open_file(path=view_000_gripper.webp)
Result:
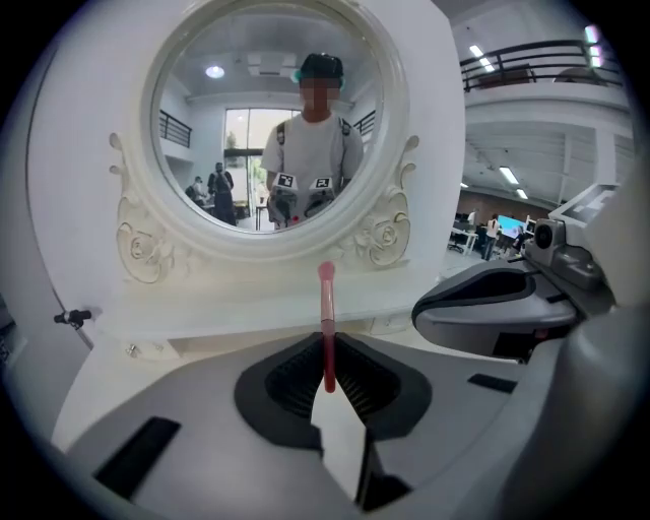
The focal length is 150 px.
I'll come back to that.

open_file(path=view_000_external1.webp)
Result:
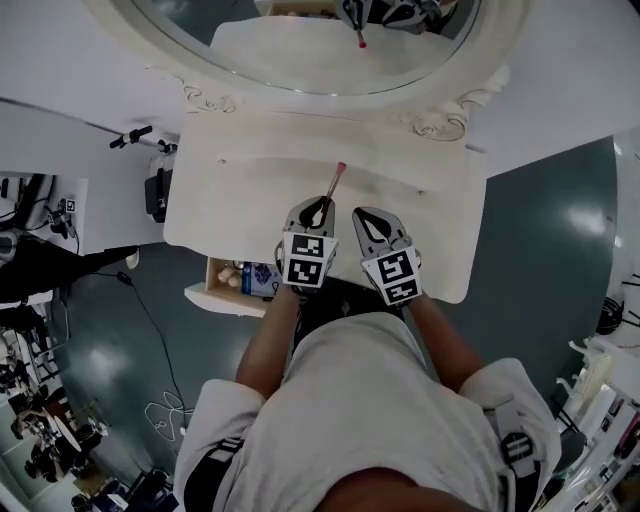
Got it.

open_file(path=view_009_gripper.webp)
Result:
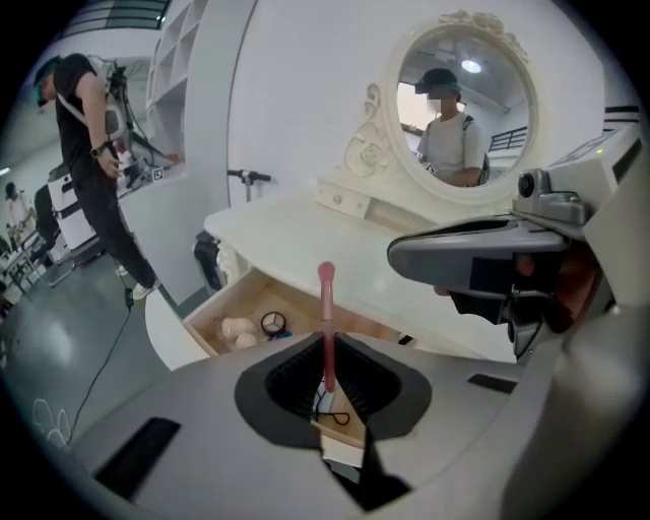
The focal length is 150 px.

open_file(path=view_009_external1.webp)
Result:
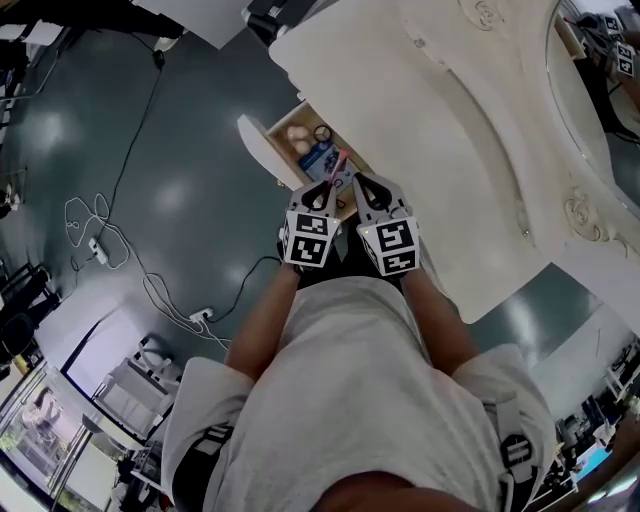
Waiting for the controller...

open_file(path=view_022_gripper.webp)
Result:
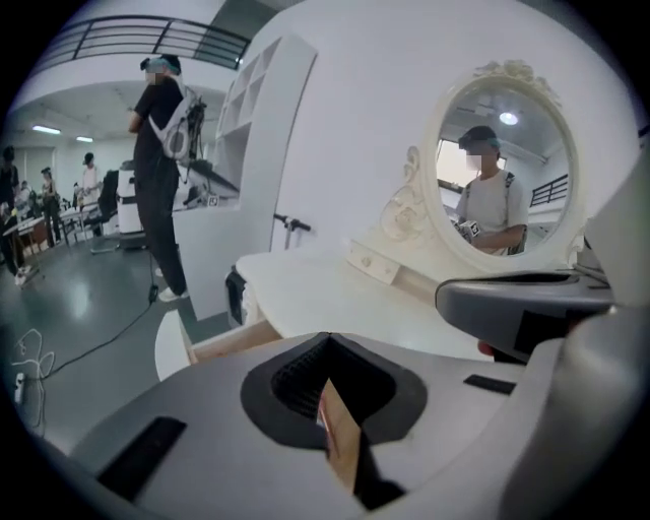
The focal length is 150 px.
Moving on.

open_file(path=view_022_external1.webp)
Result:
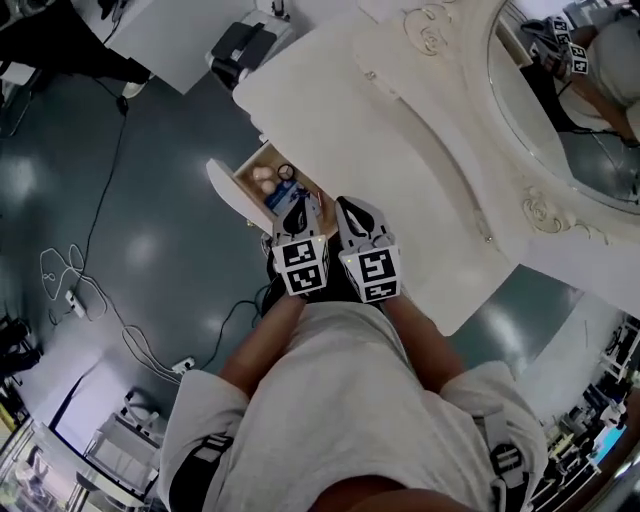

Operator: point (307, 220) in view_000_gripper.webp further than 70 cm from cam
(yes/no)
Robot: no
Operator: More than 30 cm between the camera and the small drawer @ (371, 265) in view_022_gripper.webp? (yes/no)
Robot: yes
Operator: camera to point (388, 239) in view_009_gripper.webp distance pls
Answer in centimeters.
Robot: Roughly 40.1 cm from the viewpoint.
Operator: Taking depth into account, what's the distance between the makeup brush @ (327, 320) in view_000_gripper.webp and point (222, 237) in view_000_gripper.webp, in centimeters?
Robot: Looks like 23.0 cm.
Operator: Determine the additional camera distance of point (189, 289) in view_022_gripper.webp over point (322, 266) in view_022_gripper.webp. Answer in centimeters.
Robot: The gap is 31.1 cm.
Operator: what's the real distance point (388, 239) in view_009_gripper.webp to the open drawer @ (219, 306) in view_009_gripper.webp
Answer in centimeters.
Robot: approx 41.9 cm
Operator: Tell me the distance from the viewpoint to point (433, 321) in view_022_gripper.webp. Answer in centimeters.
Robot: The depth is 32.2 cm.
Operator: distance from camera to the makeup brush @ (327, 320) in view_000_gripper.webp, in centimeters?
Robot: Approximately 12.6 cm.
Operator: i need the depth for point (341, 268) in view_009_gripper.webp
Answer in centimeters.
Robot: Somewhere near 27.2 cm.
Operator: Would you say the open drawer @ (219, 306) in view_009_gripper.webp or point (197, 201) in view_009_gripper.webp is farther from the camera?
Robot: point (197, 201) in view_009_gripper.webp
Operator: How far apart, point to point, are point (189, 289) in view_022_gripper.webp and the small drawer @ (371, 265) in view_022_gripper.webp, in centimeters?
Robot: roughly 104.7 cm
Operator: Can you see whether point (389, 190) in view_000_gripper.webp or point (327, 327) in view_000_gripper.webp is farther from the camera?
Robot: The more distant is point (389, 190) in view_000_gripper.webp.
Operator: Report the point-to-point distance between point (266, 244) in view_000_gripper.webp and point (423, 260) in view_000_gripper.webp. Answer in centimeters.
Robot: That's roughly 46.7 cm.
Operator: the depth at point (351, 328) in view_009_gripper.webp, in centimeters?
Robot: 31.8 cm.
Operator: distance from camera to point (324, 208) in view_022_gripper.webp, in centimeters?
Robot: I'd say 71.4 cm.
